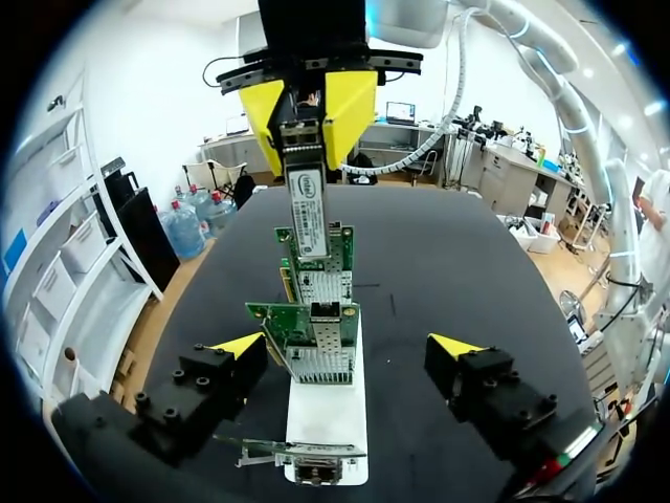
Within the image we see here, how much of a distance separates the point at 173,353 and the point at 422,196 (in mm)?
640

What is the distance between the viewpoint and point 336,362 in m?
0.155

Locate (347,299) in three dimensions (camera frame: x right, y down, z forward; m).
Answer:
(0.002, 0.043, 0.221)

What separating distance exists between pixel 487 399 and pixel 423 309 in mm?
250

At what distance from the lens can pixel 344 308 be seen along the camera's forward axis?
0.119m

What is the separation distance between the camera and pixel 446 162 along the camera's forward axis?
224.2 cm

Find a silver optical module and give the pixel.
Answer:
[306, 204]

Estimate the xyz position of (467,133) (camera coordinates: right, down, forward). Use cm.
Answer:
(123.3, -123.9, 172.4)

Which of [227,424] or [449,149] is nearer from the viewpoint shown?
[227,424]

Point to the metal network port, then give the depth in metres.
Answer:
(327, 331), 0.119 metres

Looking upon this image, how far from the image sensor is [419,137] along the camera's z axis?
2.188 meters

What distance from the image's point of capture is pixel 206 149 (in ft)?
6.967

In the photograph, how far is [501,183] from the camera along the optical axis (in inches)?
57.07

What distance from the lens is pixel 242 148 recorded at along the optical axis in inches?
104.94

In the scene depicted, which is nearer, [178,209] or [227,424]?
[227,424]

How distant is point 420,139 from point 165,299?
2922 mm

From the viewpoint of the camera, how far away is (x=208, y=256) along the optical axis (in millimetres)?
380

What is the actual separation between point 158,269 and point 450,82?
365.9cm

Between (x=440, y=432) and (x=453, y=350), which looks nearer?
(x=453, y=350)
